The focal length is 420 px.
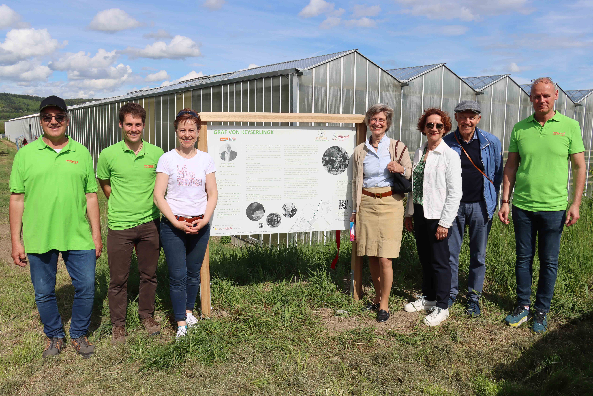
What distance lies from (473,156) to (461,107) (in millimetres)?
489

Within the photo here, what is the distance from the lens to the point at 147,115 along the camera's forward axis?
1205 centimetres

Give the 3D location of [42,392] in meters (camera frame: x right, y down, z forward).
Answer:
(-1.90, 1.46, 3.18)

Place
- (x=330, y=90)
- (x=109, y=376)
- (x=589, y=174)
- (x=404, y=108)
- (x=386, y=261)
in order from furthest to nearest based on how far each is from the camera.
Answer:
(x=589, y=174) > (x=404, y=108) > (x=330, y=90) > (x=386, y=261) > (x=109, y=376)

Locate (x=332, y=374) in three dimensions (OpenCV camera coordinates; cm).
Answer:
(29, 141, 340)

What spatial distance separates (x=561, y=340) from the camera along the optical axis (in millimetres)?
3900

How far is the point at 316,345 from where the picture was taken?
3.82 meters

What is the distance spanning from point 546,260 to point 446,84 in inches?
274

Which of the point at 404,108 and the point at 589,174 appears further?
the point at 589,174

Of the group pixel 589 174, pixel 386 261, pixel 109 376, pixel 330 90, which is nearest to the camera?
pixel 109 376

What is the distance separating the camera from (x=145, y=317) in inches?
158

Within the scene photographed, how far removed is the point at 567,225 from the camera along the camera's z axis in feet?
12.6

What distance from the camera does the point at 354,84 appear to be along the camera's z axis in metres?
8.04

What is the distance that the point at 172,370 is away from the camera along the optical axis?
342 centimetres

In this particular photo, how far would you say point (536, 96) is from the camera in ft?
12.5

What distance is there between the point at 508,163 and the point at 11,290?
5.73 m

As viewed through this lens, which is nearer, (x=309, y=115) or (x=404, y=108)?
(x=309, y=115)

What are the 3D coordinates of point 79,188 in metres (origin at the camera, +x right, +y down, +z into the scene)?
(-1.80, -0.08, 3.52)

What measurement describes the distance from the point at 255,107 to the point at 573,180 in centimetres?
542

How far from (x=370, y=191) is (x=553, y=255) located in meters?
1.79

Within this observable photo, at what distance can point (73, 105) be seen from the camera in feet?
65.5

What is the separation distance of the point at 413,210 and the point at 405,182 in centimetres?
41
